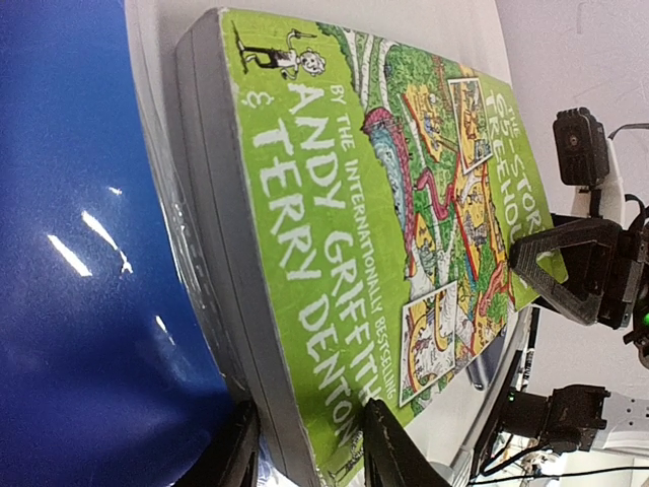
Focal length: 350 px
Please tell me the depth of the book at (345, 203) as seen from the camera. around 8.0 cm
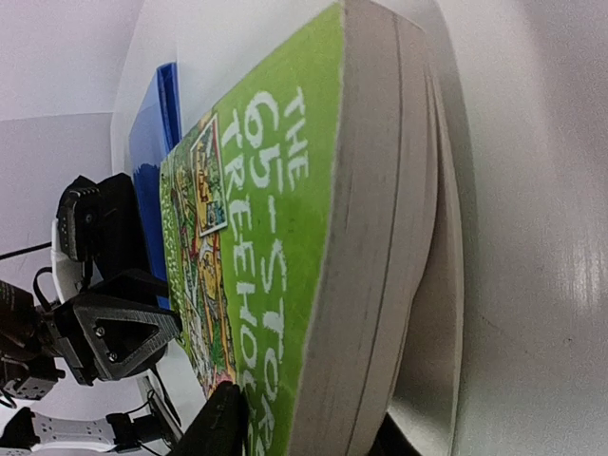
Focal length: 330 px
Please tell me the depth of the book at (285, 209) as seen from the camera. around 6.6 cm
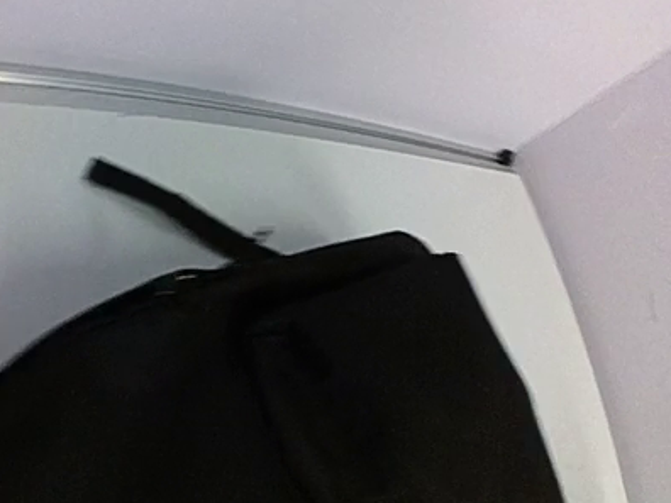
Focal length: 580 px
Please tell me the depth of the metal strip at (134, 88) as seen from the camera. around 43.5 cm
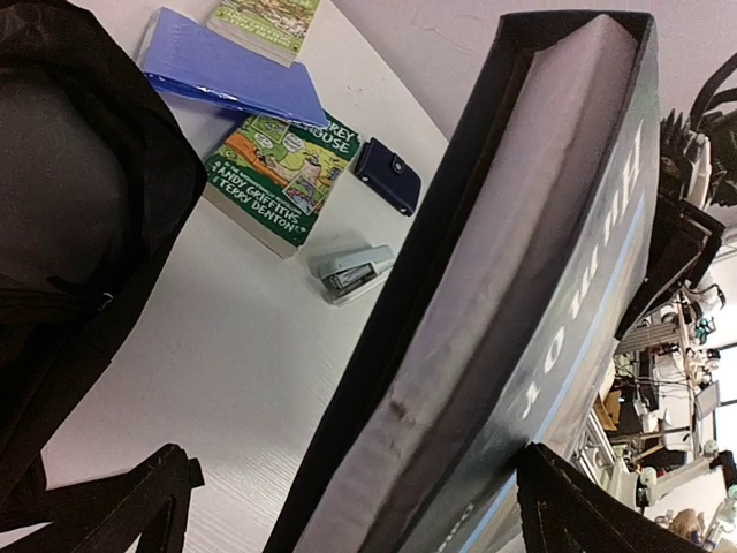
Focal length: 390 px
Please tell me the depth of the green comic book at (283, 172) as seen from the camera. around 41.1 cm
